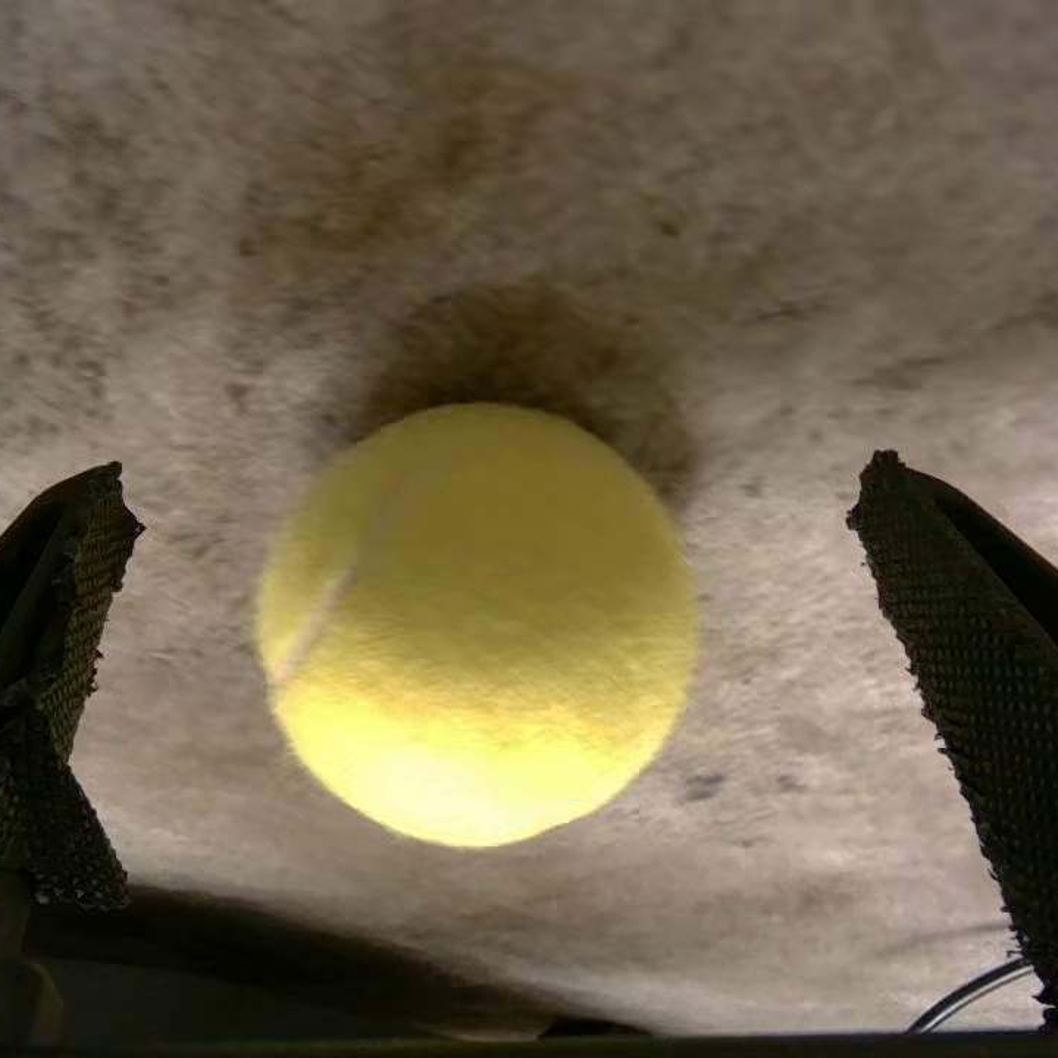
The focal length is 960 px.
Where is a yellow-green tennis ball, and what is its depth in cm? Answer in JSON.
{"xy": [479, 612], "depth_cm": 12.2}
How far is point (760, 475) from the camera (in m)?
0.16
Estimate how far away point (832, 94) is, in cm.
10.2
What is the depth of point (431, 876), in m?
0.38
